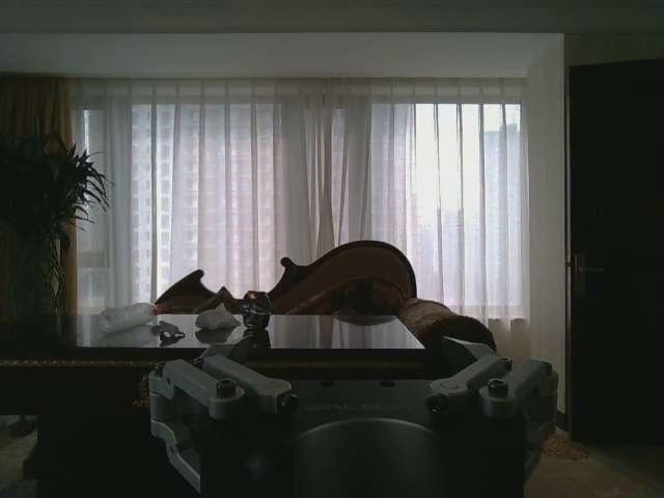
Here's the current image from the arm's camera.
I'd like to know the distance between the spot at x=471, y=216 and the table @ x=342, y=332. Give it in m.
2.38

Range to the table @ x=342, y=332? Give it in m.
1.03

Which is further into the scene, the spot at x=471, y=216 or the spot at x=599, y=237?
spot at x=471, y=216

